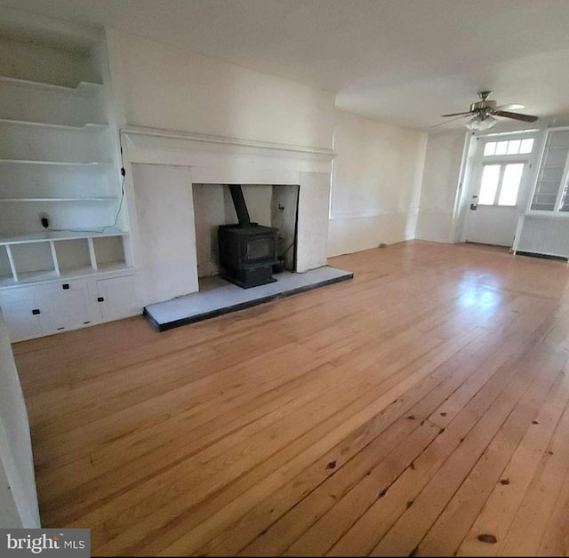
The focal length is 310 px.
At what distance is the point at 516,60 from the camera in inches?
126

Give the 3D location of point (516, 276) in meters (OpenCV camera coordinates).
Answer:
(3.71, -0.04, 4.89)

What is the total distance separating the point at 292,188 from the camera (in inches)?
174

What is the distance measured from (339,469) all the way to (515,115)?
15.4 feet

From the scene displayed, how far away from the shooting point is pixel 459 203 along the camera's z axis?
24.1ft

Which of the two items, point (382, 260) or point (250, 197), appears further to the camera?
point (382, 260)

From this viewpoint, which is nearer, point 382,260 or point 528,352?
point 528,352

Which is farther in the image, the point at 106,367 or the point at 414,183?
the point at 414,183

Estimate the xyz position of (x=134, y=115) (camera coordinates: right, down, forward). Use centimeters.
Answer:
(-140, -152, 287)

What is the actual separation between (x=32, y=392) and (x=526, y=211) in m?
8.20

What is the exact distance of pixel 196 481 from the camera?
143 cm

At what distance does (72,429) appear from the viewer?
68.5 inches

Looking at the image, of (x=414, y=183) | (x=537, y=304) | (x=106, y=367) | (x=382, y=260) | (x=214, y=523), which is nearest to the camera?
(x=214, y=523)

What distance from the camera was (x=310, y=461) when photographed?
154 cm

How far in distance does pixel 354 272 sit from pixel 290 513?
4.04 metres

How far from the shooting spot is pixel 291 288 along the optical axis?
396 centimetres

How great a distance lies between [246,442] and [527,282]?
16.0 feet

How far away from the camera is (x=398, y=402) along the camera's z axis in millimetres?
1972

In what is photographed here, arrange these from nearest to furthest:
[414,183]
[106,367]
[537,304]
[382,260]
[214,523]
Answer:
[214,523], [106,367], [537,304], [382,260], [414,183]

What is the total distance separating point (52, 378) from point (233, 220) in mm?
2834

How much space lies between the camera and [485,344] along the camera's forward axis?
275cm

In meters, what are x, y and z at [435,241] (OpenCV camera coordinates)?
(3.83, -0.96, 7.80)

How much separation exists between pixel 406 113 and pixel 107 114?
484 cm
